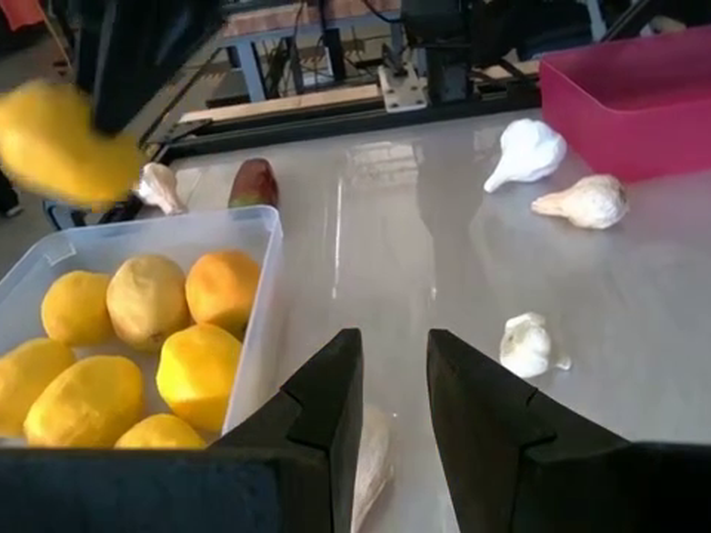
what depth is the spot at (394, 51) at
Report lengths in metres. 0.684 m
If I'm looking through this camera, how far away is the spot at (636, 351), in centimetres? 27.8 cm
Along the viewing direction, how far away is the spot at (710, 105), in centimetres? 36.8 cm
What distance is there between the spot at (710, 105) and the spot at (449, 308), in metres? 0.262 m
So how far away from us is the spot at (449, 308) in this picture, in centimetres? 33.0 cm
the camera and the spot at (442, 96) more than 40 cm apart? yep
